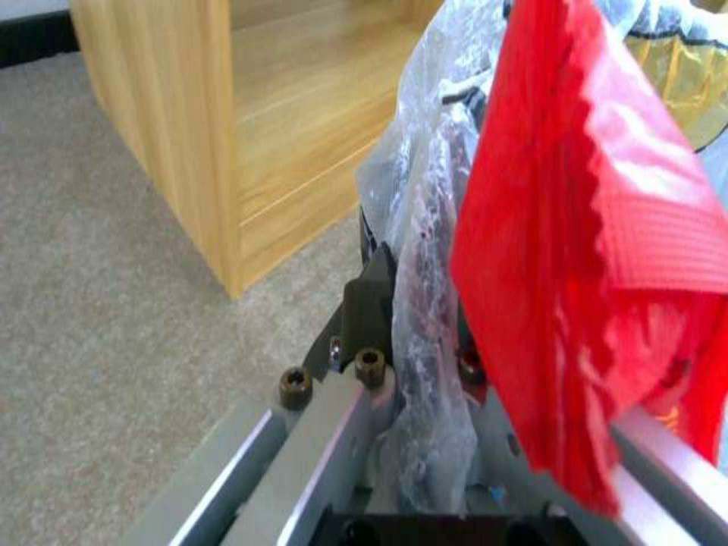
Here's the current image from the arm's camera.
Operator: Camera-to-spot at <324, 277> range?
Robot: 20.2 inches
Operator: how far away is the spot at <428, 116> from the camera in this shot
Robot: 5.3 inches
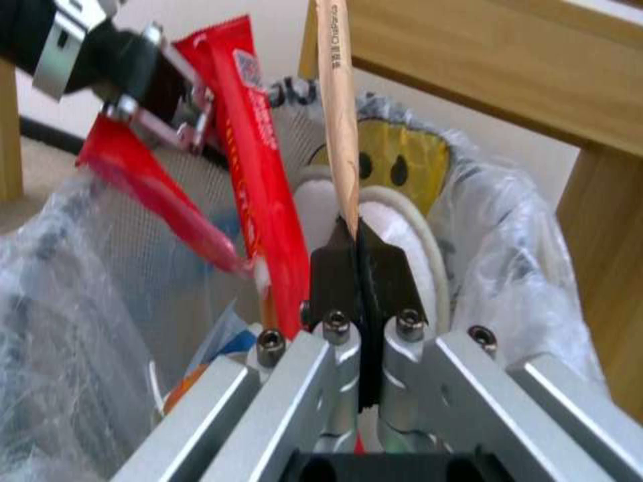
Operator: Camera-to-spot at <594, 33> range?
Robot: 12.8 inches
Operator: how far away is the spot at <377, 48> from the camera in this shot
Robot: 14.2 inches
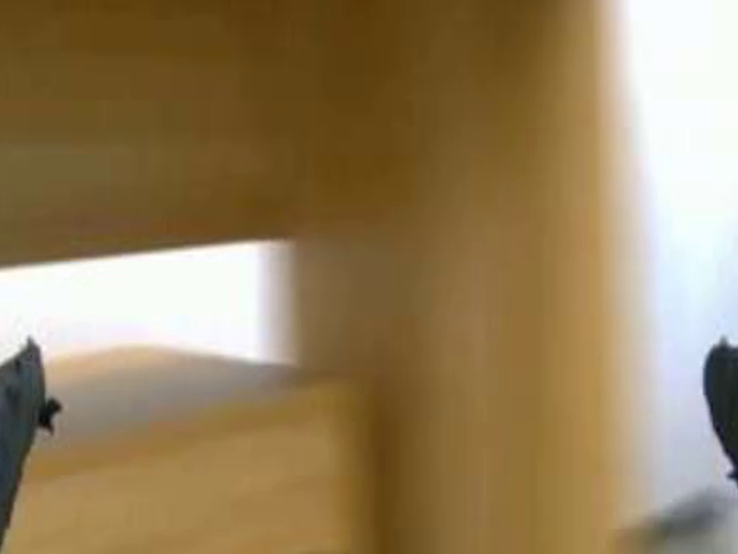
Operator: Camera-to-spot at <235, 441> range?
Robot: 19.6 inches
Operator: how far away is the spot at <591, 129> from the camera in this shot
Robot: 18.3 inches
